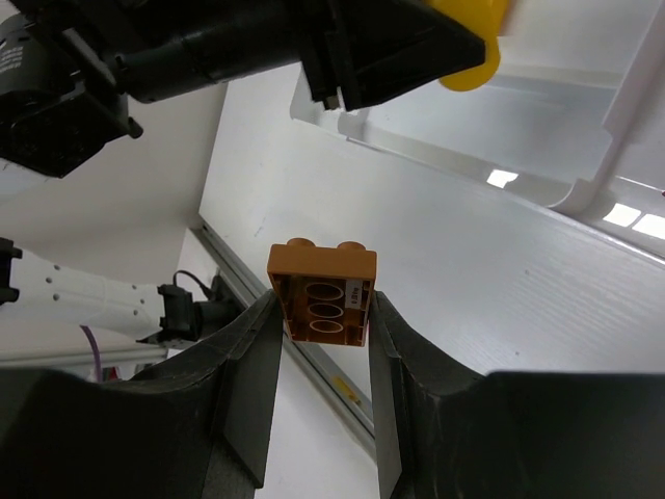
**Question:** Find the distance between the surface at (334, 101) and the camera. A rough figure will do.
**Answer:** It's roughly 0.23 m from the lens.

**Question:** depth from camera for the surface at (213, 397)
A rough figure will do.
**Answer:** About 0.07 m from the camera.

**Question:** From where the camera stands, is the surface at (191, 309) or the surface at (194, 457) closer?
**Answer:** Going with the surface at (194, 457).

**Question:** Is the surface at (94, 99) located more distant from the camera compared to the surface at (239, 198)? Yes or no?
**Answer:** no

**Question:** In this picture, how far from the camera is the surface at (44, 77)? A rough figure will do.
**Answer:** Maybe 0.21 m.

